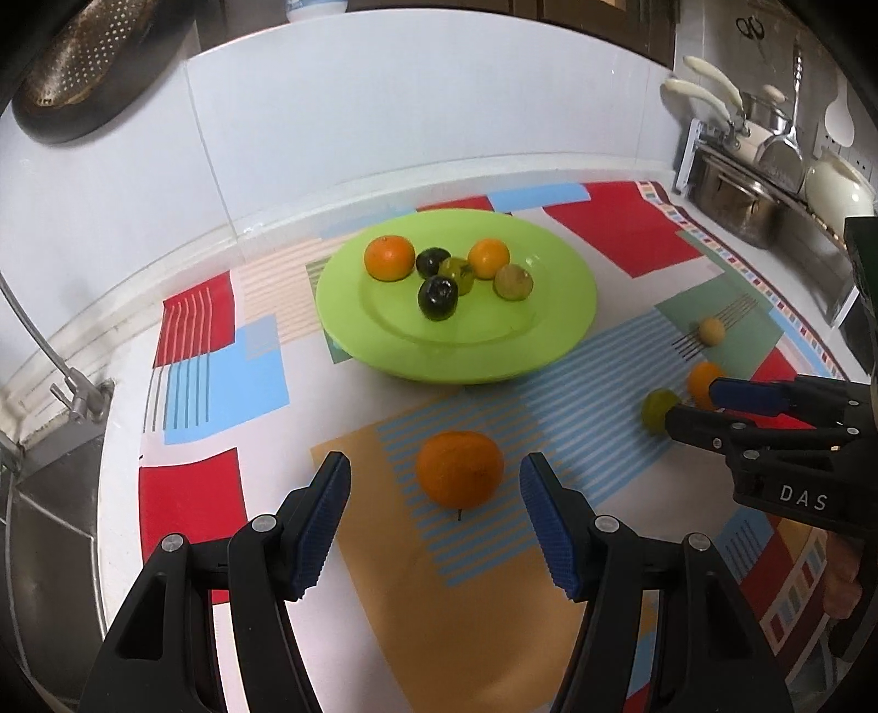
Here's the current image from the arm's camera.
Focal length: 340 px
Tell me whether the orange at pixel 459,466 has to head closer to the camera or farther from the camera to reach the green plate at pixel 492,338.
farther
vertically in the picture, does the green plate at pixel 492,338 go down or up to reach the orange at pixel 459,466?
down
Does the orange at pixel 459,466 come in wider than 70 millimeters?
no
